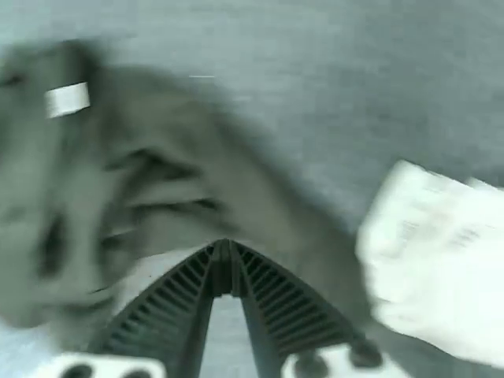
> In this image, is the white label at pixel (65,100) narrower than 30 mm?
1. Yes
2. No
1
